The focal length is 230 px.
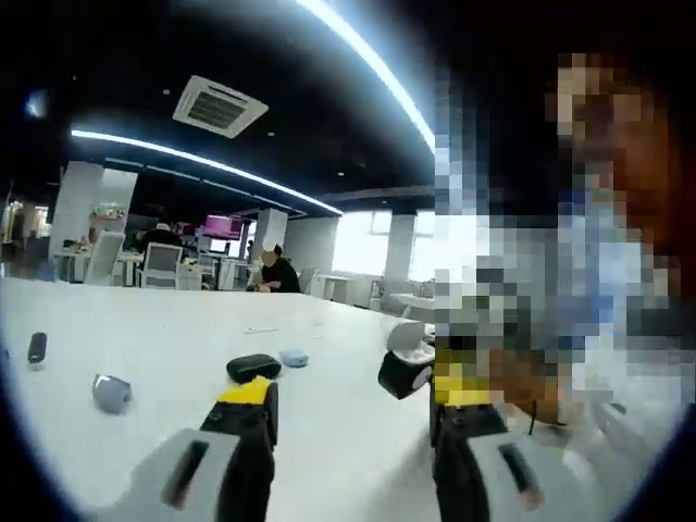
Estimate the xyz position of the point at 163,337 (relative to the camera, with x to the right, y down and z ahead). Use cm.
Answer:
(-39.7, 13.0, 34.6)

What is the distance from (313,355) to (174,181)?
5575 mm

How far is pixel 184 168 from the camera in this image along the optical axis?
3.230 m

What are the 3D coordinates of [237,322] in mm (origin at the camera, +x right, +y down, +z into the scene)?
(-329, 133, 588)

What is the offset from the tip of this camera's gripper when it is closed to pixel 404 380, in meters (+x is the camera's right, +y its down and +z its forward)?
(0.038, 0.022, 0.022)

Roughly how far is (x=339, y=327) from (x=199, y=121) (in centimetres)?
271.6

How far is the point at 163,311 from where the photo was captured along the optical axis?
50.2 centimetres

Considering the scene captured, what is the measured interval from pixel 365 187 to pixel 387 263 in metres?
1.777

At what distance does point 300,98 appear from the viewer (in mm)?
1758

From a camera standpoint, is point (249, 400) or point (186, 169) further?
point (186, 169)

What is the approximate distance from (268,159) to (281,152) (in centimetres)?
33.9

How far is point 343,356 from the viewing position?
0.487 metres

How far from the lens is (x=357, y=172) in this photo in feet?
11.711

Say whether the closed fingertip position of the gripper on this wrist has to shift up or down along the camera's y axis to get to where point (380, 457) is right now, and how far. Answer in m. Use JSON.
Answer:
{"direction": "down", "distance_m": 0.140}

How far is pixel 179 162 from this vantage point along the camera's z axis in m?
2.981

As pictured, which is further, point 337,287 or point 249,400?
point 337,287

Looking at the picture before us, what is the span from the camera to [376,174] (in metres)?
3.564

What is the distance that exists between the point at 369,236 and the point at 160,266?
4.413m

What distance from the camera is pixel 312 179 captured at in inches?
157.68

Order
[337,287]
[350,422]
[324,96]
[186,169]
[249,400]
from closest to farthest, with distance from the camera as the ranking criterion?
[249,400] → [350,422] → [324,96] → [186,169] → [337,287]

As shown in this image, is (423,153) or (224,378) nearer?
(224,378)

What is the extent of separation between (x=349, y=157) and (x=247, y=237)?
3.948m

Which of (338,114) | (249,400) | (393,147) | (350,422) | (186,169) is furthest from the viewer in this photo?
(186,169)

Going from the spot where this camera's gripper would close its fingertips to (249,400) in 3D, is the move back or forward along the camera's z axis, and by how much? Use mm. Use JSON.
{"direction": "back", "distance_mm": 44}

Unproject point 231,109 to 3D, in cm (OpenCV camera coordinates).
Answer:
(-123.8, -169.1, 162.5)

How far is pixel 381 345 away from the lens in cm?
59.9

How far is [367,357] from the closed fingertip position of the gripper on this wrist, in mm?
395
